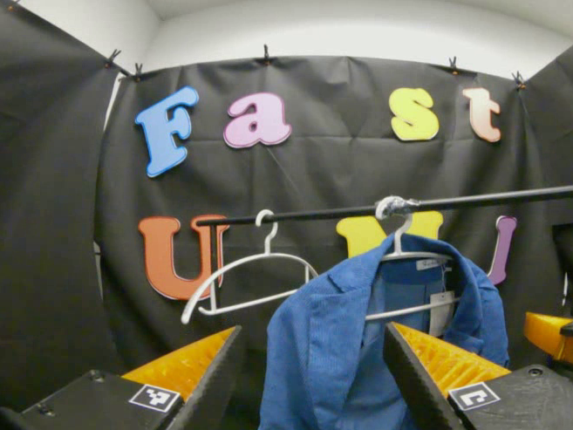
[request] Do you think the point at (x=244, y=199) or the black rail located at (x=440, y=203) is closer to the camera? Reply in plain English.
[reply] Of the point at (x=244, y=199) and the black rail located at (x=440, y=203), the one in front from the camera's view is the black rail located at (x=440, y=203).
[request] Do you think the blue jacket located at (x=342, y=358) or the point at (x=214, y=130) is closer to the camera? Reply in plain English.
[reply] Of the blue jacket located at (x=342, y=358) and the point at (x=214, y=130), the one in front from the camera's view is the blue jacket located at (x=342, y=358).
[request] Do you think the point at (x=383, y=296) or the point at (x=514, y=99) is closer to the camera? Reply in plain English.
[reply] Of the point at (x=383, y=296) and the point at (x=514, y=99), the one in front from the camera's view is the point at (x=383, y=296).
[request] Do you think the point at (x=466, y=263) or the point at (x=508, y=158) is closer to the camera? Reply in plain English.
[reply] Of the point at (x=466, y=263) and the point at (x=508, y=158), the one in front from the camera's view is the point at (x=466, y=263).
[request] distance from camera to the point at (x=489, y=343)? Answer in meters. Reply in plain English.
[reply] Looking through the camera, the point at (x=489, y=343) is about 0.255 m away.
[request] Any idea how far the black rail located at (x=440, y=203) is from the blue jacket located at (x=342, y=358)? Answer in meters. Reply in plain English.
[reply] The estimated distance from the blue jacket located at (x=342, y=358) to the black rail located at (x=440, y=203) is 0.242 m.
